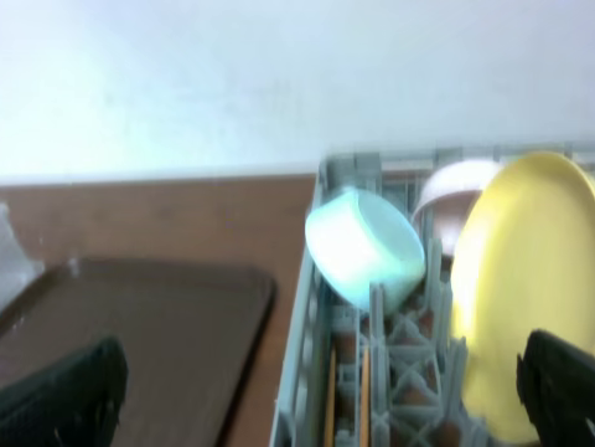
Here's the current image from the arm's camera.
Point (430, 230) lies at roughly thirty-nine centimetres from the camera.
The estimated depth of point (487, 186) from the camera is thirty-two centimetres.
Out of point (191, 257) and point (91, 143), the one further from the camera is point (91, 143).
